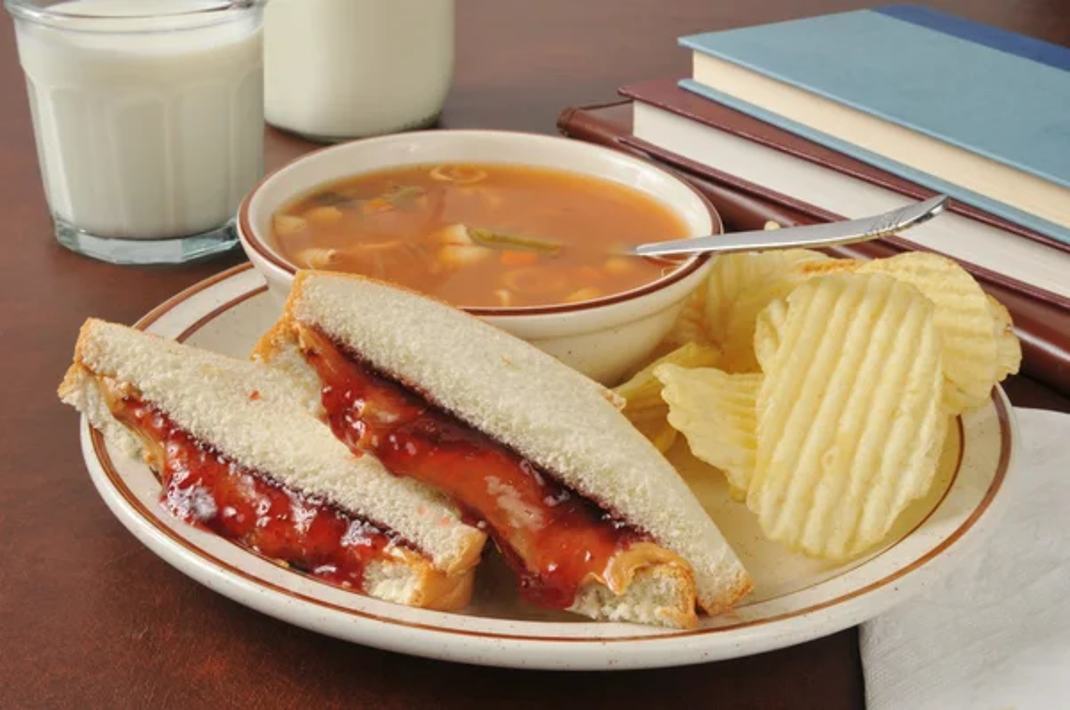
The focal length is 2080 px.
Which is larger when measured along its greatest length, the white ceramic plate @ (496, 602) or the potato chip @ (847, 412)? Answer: white ceramic plate
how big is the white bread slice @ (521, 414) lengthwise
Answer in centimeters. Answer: 14.1
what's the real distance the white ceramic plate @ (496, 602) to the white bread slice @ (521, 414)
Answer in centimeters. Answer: 5.1
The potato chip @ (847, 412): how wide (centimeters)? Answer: 5.1
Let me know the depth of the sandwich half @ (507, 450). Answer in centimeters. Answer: 53.4
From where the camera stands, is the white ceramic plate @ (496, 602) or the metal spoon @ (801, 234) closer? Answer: white ceramic plate
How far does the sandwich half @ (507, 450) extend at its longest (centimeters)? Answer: 13.8
